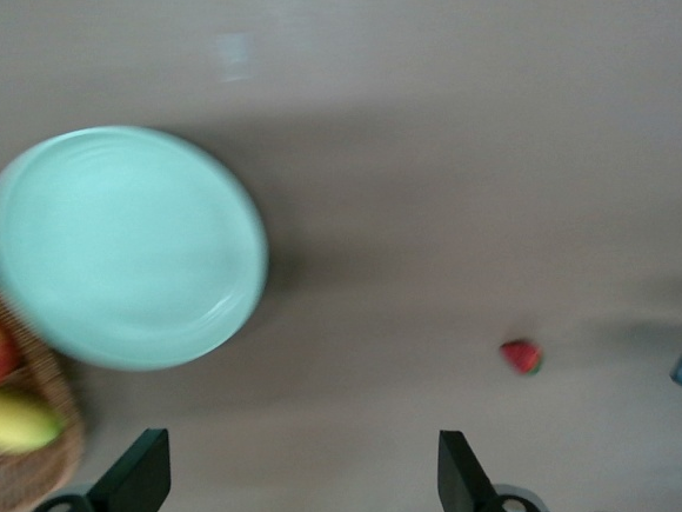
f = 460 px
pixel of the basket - (20,467)
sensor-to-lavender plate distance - Not visible.
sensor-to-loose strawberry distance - 432 millimetres.
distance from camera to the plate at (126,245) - 361 millimetres.
